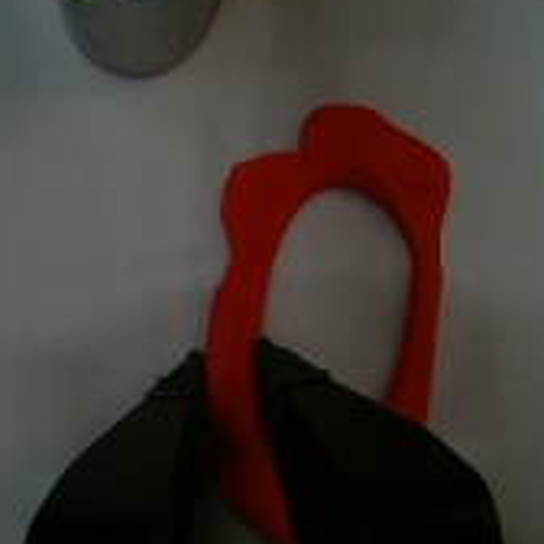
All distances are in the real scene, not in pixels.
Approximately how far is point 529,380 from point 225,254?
85mm

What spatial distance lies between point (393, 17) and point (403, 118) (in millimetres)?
23

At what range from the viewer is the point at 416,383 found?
13.2 cm

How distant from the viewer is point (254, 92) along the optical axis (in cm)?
14.4

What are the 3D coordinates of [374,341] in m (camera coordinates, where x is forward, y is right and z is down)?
(0.136, 0.027, 0.014)

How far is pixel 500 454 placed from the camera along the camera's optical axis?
13.6 centimetres

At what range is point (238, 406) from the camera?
0.410ft

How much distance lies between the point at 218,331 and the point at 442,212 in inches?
2.55

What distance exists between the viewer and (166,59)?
139 millimetres

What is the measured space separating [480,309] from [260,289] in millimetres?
60

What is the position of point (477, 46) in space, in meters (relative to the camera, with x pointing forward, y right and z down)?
(0.153, 0.059, -0.049)

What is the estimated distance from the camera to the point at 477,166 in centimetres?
14.7

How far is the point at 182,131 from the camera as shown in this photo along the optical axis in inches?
5.52

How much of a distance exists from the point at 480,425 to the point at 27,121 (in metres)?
0.137

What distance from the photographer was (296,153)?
139 mm

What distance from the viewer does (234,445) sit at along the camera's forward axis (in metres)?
0.123

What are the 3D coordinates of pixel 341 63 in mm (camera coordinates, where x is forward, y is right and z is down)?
(148, 20, -45)

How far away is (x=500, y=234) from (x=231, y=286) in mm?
75
